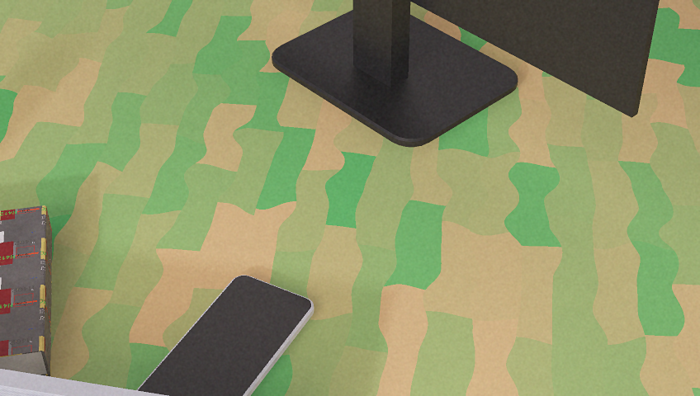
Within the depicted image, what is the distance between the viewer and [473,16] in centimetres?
105.4

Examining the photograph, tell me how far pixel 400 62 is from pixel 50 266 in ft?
1.31

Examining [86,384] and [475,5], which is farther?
[475,5]

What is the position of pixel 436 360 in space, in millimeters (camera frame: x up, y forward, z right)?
(-126, 890, 67)

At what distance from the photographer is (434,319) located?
0.92 meters

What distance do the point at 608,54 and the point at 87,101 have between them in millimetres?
521

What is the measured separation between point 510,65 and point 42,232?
1.690 ft

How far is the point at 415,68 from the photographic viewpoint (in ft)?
3.87

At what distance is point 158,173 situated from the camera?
1067mm

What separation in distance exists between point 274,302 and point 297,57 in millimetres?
354

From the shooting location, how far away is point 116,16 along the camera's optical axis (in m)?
1.28

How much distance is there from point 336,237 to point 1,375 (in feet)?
1.06

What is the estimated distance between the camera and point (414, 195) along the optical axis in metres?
1.04

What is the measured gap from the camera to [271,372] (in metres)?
0.88

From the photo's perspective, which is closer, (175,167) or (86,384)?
(86,384)

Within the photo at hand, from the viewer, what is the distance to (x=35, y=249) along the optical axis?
947 millimetres

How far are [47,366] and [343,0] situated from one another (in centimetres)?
59.8

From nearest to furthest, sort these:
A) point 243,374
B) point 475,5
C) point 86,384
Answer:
1. point 86,384
2. point 243,374
3. point 475,5

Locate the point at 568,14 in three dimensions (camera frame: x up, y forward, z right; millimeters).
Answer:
(154, 965, 184)

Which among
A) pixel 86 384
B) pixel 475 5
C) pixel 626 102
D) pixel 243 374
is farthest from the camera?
pixel 475 5

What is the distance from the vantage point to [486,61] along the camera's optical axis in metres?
1.19

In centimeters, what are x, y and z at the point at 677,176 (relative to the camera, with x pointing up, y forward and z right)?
(2.0, 105.9, 30.2)
